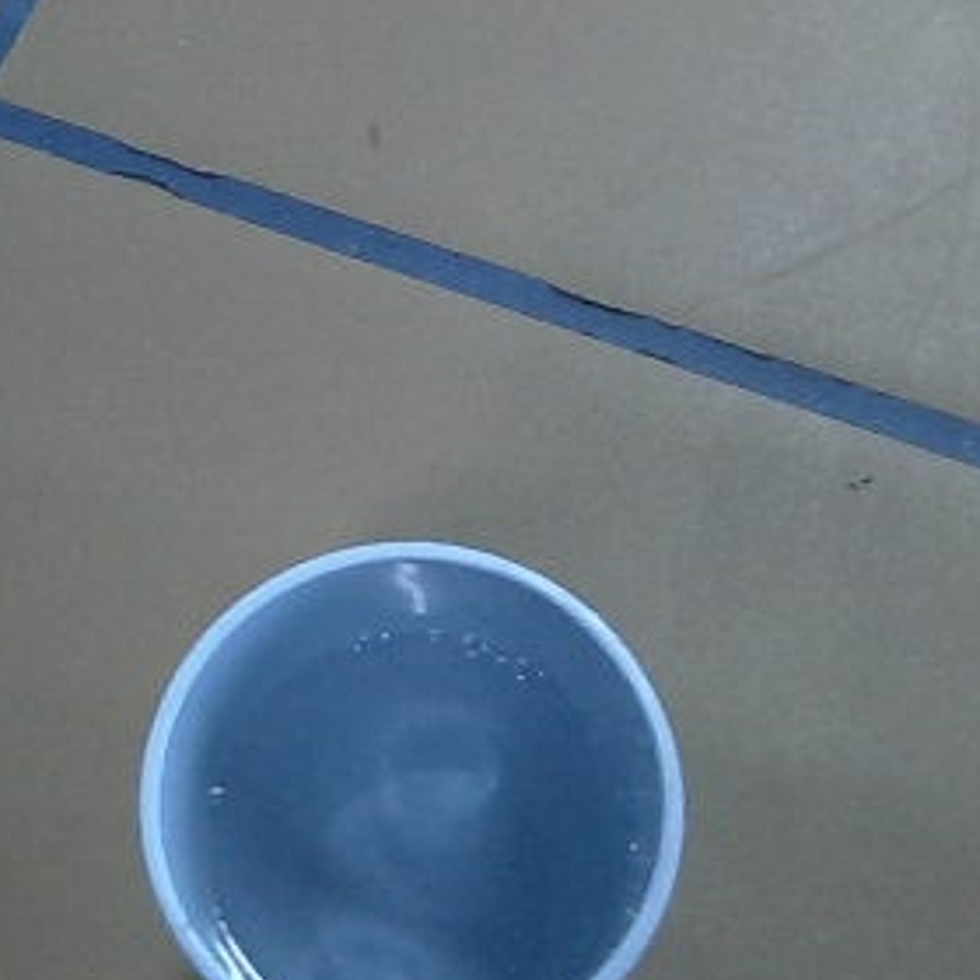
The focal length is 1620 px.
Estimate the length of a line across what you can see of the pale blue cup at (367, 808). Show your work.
True size ≈ 7.8 cm
Edges: (138, 808), (684, 808)
Size in the image = 684 − 138 = 546 px
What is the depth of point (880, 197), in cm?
37.6
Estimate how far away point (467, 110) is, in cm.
39.4
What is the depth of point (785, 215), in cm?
37.7
